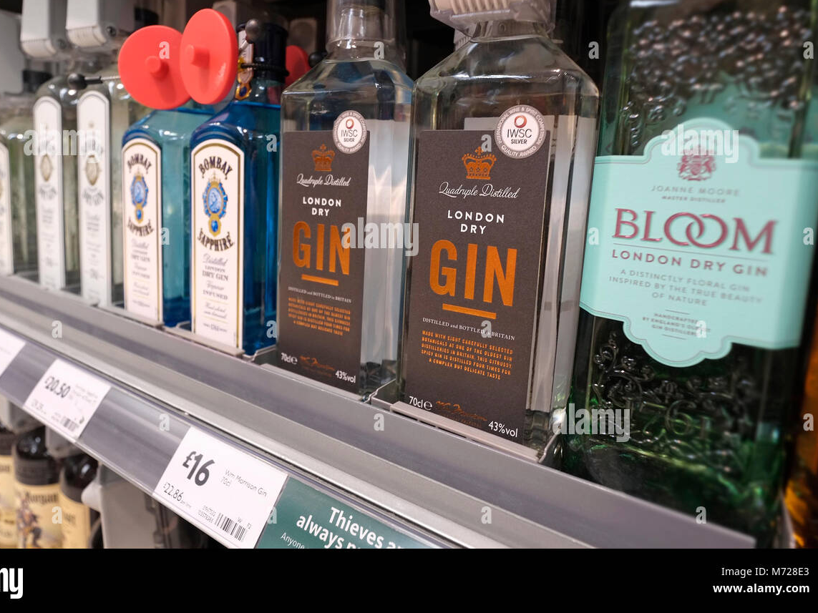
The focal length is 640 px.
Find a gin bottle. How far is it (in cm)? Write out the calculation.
Position in the image: (237, 194)
Opposite edges: (230, 344), (249, 21)
Apparent size = √((249 - 230)² + (344 - 21)²) = 324 px
Actual size ≈ 24.8 cm
Distance = focal length × actual size / apparent size = 640 × 24.8 / 324 = 49.0 cm
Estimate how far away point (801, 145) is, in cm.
29.3
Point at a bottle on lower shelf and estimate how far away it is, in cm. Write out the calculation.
Position in the image: (36, 492)
Opposite edges: (32, 430), (39, 548)
Apparent size = √((39 - 32)² + (548 - 430)²) = 118 px
Actual size ≈ 12.7 cm
Distance = focal length × actual size / apparent size = 640 × 12.7 / 118 = 68.9 cm
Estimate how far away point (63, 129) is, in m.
0.628
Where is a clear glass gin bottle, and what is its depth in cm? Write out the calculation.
Position in the image: (58, 177)
Opposite edges: (54, 288), (73, 59)
Apparent size = √((73 - 54)² + (288 - 59)²) = 230 px
Actual size ≈ 22.7 cm
Distance = focal length × actual size / apparent size = 640 × 22.7 / 230 = 63.2 cm
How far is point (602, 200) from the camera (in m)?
0.341
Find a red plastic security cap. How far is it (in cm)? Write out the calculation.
Position in the image: (209, 57)
Opposite edges: (209, 9), (209, 104)
Apparent size = 104 - 9 = 95 px
Actual size ≈ 7.0 cm
Distance = focal length × actual size / apparent size = 640 × 7.0 / 95 = 47.2 cm
